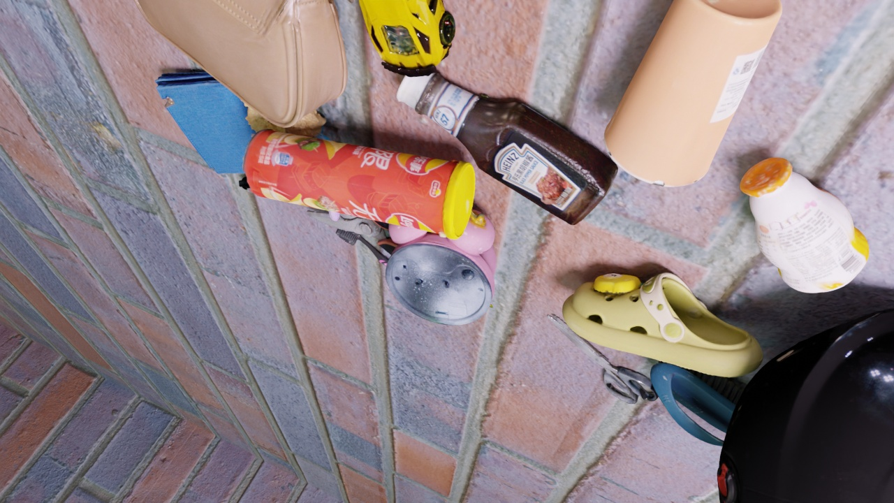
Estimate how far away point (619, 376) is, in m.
0.779
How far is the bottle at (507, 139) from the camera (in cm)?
55.3
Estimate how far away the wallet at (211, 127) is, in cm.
73.6
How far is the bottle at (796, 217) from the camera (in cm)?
47.1
